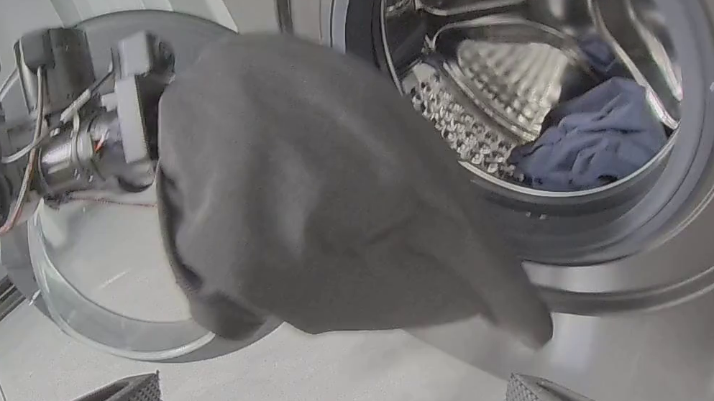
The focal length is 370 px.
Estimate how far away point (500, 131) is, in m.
0.58
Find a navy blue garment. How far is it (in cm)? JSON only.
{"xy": [600, 135], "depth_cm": 34.9}
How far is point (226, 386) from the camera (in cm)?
75.0
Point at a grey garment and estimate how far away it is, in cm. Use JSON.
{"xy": [317, 204], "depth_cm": 14.1}
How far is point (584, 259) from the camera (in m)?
0.28
